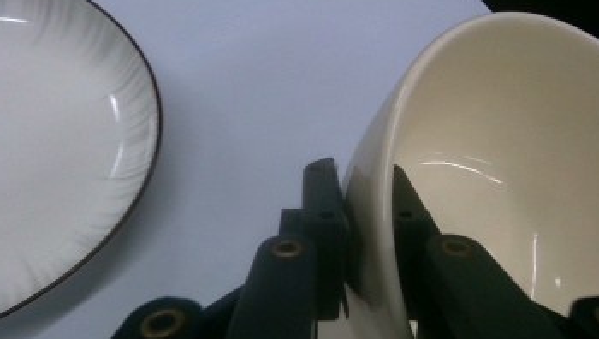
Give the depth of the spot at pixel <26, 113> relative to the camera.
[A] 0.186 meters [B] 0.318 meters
A
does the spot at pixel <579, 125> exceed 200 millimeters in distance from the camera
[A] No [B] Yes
A
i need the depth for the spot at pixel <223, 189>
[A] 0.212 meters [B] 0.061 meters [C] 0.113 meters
A
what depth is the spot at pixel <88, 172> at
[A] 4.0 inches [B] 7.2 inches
B
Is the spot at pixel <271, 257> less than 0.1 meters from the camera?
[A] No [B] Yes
B
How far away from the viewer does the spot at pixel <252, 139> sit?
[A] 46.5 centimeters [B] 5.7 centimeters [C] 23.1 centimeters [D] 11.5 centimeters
C
